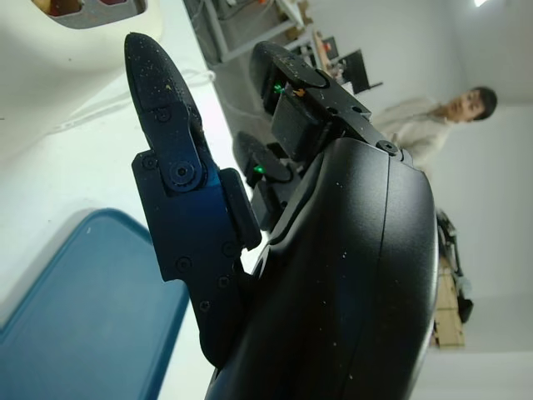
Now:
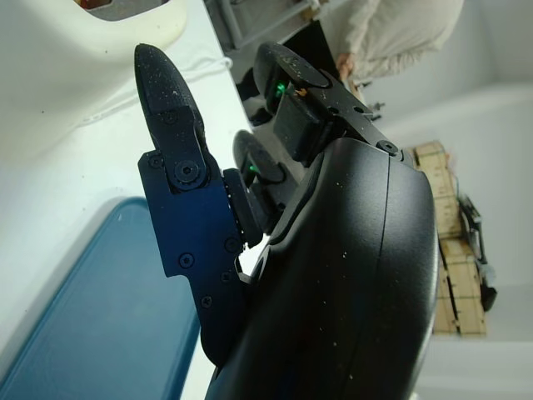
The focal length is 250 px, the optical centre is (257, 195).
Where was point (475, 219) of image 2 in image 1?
[451, 232]
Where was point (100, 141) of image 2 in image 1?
[71, 149]
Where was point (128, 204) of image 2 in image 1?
[98, 216]
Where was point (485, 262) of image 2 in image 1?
[461, 275]
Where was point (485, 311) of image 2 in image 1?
[462, 322]
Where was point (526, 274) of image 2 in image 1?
[500, 286]
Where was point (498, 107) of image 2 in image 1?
[470, 127]
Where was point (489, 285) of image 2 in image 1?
[465, 297]
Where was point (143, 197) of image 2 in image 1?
[116, 209]
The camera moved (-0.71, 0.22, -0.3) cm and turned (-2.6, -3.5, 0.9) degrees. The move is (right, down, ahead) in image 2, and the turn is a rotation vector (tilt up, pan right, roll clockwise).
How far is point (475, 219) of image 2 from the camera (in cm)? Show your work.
In image 1: (451, 232)
Lens distortion: small
Without the rotation = (451, 232) rotated by (2.6, 3.5, -0.9) degrees = (476, 219)
Shift in x = 476 - 475 = 1 px, too small to triangulate
Depth by eye ~ 237.3 cm
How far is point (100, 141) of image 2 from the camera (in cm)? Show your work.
In image 1: (71, 149)
Lens distortion: small
Without the rotation = (71, 149) rotated by (2.6, 3.5, -0.9) degrees = (91, 142)
Shift in x = 91 - 100 = -9 px, too small to triangulate
Depth by eye ~ 26.7 cm
